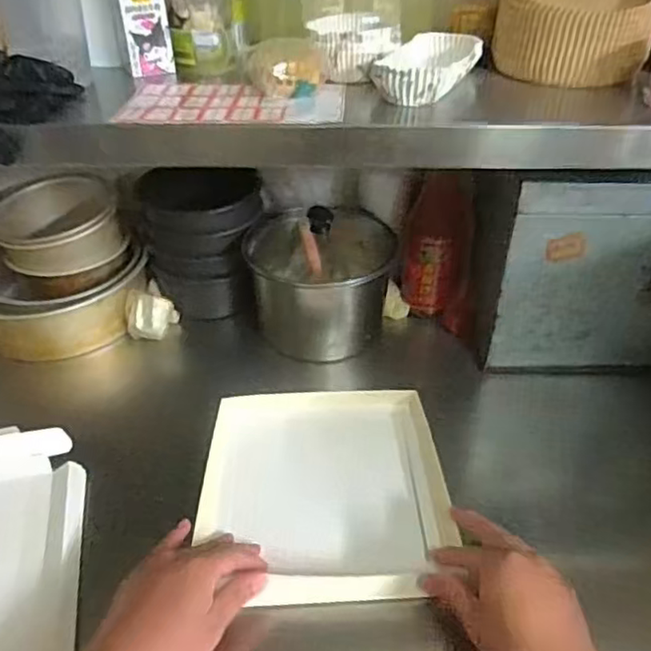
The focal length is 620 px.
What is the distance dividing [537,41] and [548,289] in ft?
0.823

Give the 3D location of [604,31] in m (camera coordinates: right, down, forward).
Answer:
(0.262, -0.273, 0.610)

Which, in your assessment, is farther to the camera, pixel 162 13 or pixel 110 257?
pixel 110 257

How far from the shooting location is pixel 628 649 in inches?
20.35

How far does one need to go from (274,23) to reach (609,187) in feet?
1.284

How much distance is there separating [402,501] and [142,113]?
0.443m

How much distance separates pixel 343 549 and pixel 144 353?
1.356 ft

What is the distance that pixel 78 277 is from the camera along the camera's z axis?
85.0 cm

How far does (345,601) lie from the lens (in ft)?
1.748

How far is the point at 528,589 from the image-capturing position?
45.4 centimetres

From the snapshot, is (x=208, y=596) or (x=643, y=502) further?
(x=643, y=502)

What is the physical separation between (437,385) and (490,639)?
470 millimetres

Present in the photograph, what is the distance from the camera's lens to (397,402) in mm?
722

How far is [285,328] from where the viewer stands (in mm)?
811

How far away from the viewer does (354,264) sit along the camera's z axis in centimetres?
87.3

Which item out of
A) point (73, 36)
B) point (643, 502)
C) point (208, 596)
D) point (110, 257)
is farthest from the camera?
point (110, 257)

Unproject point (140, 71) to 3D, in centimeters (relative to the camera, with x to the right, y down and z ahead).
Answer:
(-19.3, -26.1, 67.1)

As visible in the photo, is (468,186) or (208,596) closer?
(208,596)

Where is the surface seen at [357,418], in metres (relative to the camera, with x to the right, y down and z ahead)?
(0.037, 0.111, 0.713)

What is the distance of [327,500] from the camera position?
2.048 feet

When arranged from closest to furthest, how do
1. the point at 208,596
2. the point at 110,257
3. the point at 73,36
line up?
the point at 208,596 < the point at 73,36 < the point at 110,257

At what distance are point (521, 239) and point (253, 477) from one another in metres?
0.376

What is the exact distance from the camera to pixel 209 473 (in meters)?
0.641
